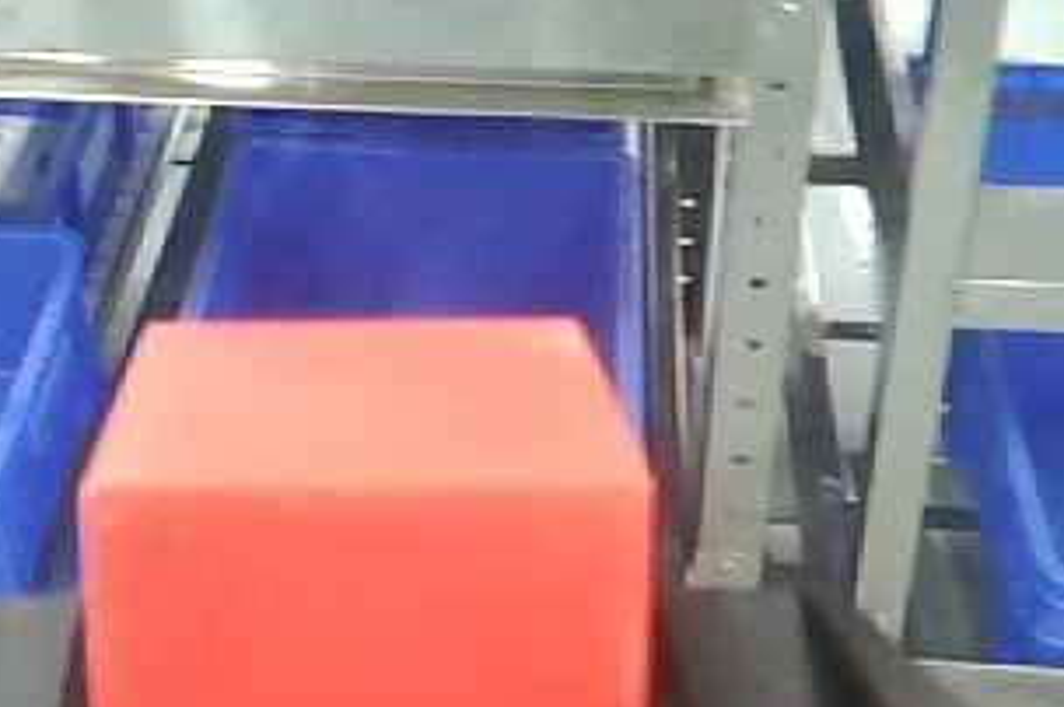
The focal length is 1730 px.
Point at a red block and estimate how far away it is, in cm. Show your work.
Pixel: (369, 537)
Edge pixels: (90, 650), (650, 644)
Size in the image = √((650 - 90)² + (650 - 644)²) = 560 px
Actual size ≈ 3.2 cm
Distance from the camera = focal length · actual size / size in the image = 1730 · 3.2 / 560 = 9.9 cm
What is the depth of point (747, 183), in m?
0.95
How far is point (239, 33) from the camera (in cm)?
93.5
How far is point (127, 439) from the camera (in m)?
0.10
